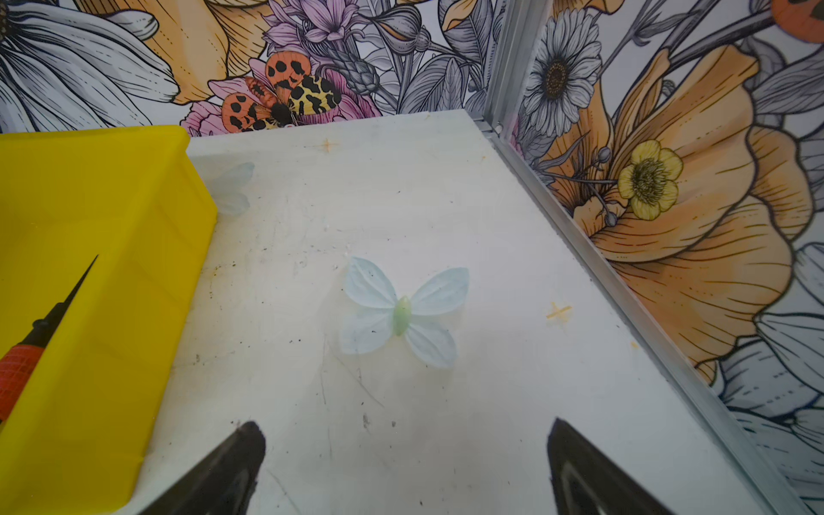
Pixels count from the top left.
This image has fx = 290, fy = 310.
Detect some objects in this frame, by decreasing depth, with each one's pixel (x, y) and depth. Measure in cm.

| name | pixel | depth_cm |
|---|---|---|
| translucent butterfly | [224, 189] | 30.0 |
| translucent butterfly | [385, 316] | 22.1 |

